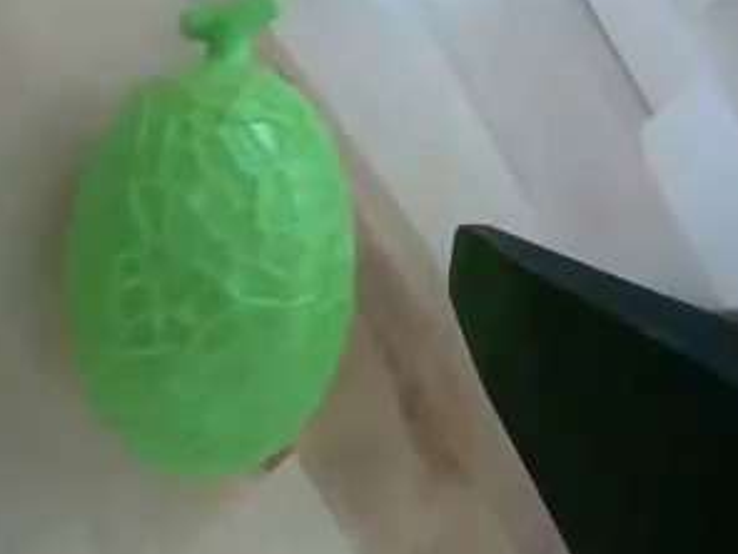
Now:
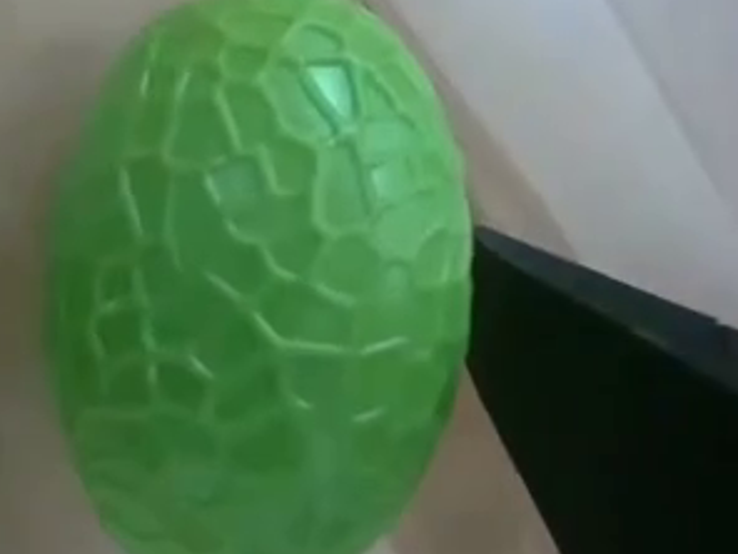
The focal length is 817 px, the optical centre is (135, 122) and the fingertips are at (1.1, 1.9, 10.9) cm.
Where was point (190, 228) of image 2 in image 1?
[180, 231]
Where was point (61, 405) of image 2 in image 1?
[83, 350]
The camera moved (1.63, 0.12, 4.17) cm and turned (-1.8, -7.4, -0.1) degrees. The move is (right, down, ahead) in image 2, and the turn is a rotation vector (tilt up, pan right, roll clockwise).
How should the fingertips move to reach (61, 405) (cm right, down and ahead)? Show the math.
Same point in image 1: (83, 350)
Lens distortion: small
Corrected for the turn = (83, 350) rotated by (1.8, 7.4, 0.1) degrees = (188, 323)
Shift in x = 188 - 61 = 127 px
Pixels from centre = 188 - 135 = 53 px
Depth = (focal length * move right - pixels from centre * move ahead) / shift = (817 * 1.63 - 53 * 4.17) / 127 = (1331.71 - 221.01) / 127 = 1110.7 / 127 = 8.7 cm
Right of the camera = (x - centre x) * depth / focal length = (61 - 135) * 8.7 / 817 = -0.8 cm
Down from the camera = (y - centre y) * depth / focal length = (405 - 122) * 8.7 / 817 = 3.0 cm
From the fingertips = (right, down, depth) - fingertips = (-0.8, 3.0, 8.7) - (1.1, 1.9, 10.9) = (-1.9, 1.1, -2.2) cm
Would closing now pinch that exact spot? yes
